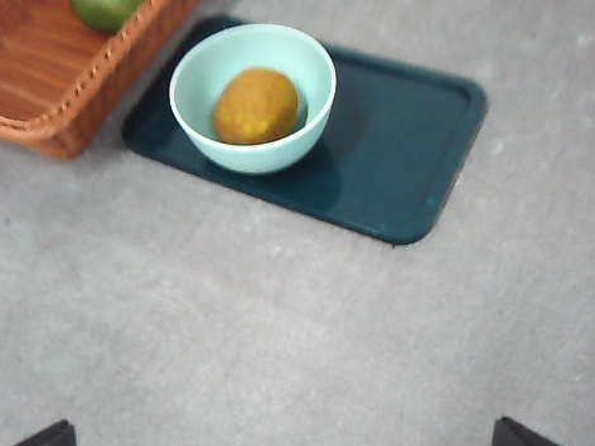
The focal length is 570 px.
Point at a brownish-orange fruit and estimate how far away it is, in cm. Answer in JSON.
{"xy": [257, 106], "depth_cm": 41.3}
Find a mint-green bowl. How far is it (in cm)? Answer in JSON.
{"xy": [283, 49], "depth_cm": 44.0}
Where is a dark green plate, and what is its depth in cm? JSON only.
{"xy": [378, 175], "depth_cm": 43.4}
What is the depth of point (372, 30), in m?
0.51
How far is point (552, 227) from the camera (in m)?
0.40
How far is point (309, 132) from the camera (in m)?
0.39
